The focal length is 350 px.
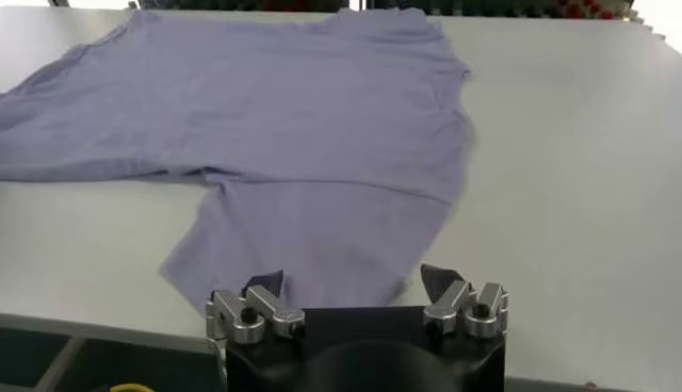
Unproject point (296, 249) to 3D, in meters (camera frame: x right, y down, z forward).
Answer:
(-0.037, 0.038, 0.270)

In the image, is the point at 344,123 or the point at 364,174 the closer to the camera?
the point at 364,174

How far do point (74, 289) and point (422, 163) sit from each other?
0.30m

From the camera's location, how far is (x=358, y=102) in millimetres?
412

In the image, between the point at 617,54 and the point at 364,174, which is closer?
the point at 364,174

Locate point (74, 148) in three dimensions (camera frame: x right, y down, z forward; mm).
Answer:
(-279, -53, 360)

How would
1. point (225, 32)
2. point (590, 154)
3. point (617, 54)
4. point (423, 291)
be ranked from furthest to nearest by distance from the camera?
1. point (225, 32)
2. point (617, 54)
3. point (590, 154)
4. point (423, 291)

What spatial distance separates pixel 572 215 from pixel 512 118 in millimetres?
141

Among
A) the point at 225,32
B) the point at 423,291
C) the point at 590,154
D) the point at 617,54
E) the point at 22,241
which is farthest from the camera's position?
the point at 225,32

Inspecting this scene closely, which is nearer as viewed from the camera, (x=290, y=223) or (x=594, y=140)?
(x=290, y=223)

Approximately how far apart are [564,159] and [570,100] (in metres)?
0.12

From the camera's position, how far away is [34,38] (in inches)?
22.07

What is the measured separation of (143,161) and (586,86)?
1.669 feet

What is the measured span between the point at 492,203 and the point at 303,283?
0.17m

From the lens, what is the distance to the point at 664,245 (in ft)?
0.87

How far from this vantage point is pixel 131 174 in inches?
13.08

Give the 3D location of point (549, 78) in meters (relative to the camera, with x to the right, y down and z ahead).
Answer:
(0.260, -0.155, 0.445)

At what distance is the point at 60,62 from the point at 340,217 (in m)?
0.49

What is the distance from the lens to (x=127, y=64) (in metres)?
0.49

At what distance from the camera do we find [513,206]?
0.30m

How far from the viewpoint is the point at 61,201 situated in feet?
1.02

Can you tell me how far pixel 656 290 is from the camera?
241mm

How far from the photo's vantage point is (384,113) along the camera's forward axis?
15.63 inches
